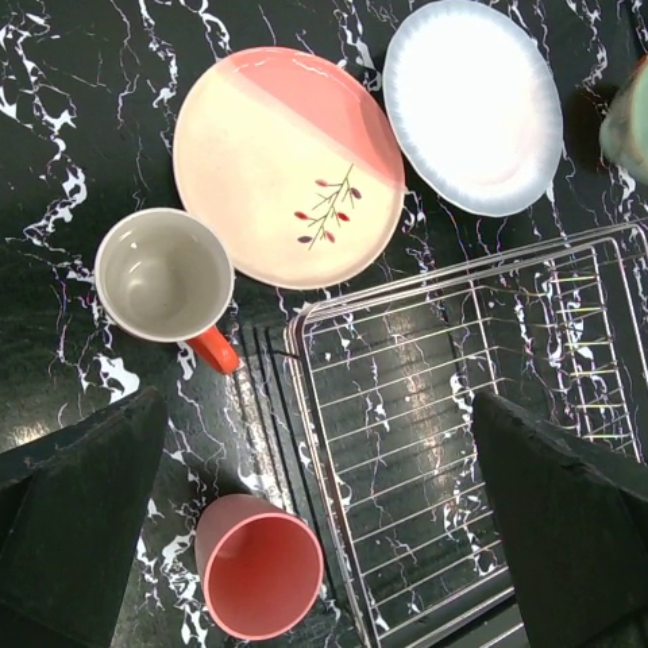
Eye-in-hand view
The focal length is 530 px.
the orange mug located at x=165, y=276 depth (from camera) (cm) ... 41
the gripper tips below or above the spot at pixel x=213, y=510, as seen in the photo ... above
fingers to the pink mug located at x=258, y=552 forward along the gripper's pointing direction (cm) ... 5
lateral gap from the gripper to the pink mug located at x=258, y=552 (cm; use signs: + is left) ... 5
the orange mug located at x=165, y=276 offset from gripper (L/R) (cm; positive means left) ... 12
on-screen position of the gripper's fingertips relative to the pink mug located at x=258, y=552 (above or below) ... above
